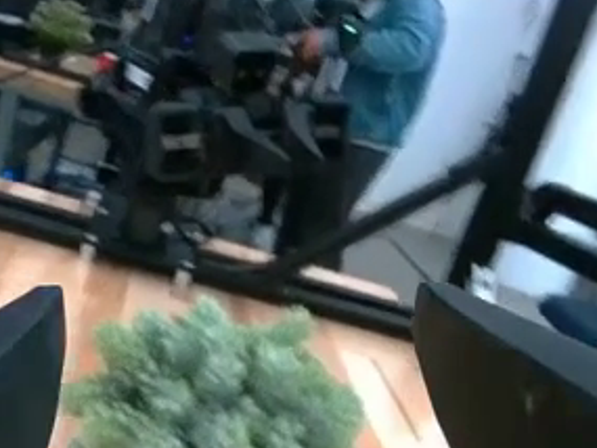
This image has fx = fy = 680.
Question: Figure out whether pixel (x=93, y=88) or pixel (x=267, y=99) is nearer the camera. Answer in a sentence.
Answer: The closer one is pixel (x=267, y=99).

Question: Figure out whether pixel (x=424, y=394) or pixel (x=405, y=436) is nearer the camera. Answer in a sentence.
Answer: The closer one is pixel (x=405, y=436).

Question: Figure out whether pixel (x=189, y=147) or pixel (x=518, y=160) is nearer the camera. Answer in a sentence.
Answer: The closer one is pixel (x=189, y=147).

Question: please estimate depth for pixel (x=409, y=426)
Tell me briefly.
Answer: 608 mm.

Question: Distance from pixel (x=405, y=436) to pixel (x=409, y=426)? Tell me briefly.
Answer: About 21 mm, straight-line.

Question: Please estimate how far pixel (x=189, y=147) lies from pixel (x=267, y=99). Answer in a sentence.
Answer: I get 85 mm.

